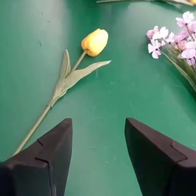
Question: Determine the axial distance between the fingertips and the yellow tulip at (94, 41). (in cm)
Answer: 18.7 centimetres.

